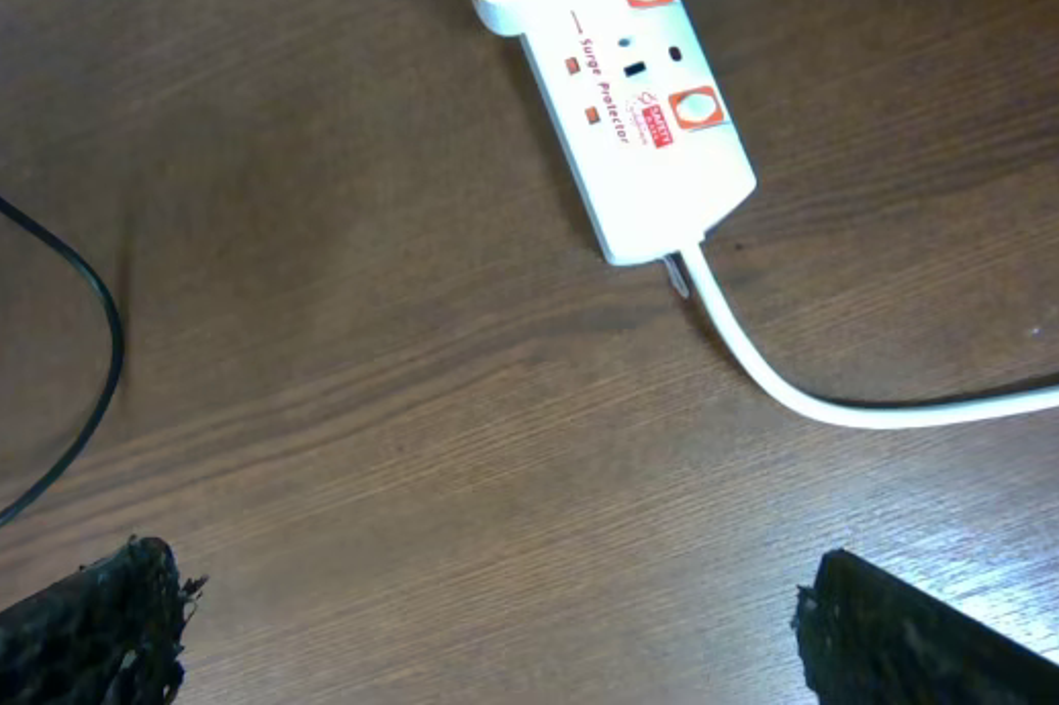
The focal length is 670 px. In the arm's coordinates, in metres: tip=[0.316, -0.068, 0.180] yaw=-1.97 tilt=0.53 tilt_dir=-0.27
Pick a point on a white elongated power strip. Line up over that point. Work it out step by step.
White elongated power strip: at (597, 19)
Going straight down, the gripper lands at: (532, 458)
Gap right in the image: about 0.027 m
Gap up in the image: about 0.178 m
Image right, in the arm's axes = (cos(yaw), sin(yaw)) = (cos(-1.97), sin(-1.97)) = (-0.389, -0.921)
Image up, in the arm's axes = (-sin(yaw), cos(yaw)) = (0.921, -0.389)
Move = gap right * image right + gap up * image up = 0.027 * (-0.389, -0.921) + 0.178 * (0.921, -0.389) = (0.153, -0.094) m
Target = tip + move = (0.316, -0.068) + (0.153, -0.094) = (0.469, -0.162) m
Length of the move = sqrt(0.153^2 + (-0.094)^2) = 0.180 m
Already lined up (within 0.02 m)? 0.180 >= 0.02, so no
